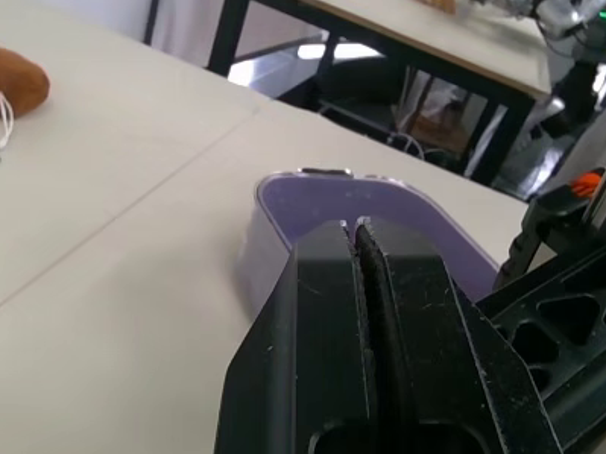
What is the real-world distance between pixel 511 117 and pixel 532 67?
0.589 feet

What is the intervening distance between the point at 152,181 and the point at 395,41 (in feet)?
2.827

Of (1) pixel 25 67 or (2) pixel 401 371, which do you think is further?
(1) pixel 25 67

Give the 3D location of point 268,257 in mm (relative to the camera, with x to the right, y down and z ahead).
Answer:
(-21, 18, 356)

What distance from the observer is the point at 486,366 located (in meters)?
0.064

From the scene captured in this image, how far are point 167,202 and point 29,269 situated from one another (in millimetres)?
128

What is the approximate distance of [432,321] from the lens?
6.7 cm

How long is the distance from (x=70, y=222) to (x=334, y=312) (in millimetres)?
382

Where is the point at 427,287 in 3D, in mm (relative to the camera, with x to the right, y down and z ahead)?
(15, 7, 71)

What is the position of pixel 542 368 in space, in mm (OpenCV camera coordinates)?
(43, 25, 108)

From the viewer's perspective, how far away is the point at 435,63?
120.5 cm

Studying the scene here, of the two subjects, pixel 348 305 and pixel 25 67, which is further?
pixel 25 67

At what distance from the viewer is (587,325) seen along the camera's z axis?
0.379ft

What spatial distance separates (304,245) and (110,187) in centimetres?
41.2

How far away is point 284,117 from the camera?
692mm

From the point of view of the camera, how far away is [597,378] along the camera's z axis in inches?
4.44

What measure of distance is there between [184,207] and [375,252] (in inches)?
15.97

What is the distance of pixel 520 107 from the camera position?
1195 mm

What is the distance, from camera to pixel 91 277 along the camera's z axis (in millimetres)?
376

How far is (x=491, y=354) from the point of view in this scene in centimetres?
6.5
